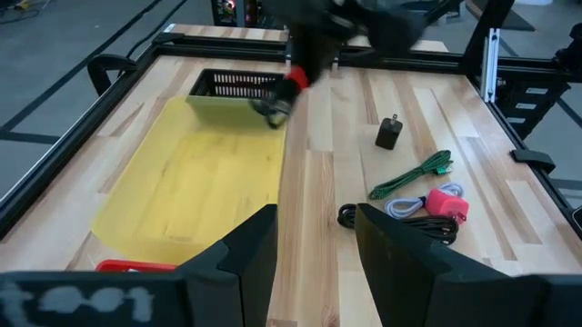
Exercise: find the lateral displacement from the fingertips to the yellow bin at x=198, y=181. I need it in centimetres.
14.8 to the left
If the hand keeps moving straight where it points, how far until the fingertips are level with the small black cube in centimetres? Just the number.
36.3
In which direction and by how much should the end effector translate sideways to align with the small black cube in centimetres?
14.4 to the right
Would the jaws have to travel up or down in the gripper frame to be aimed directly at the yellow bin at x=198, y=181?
down
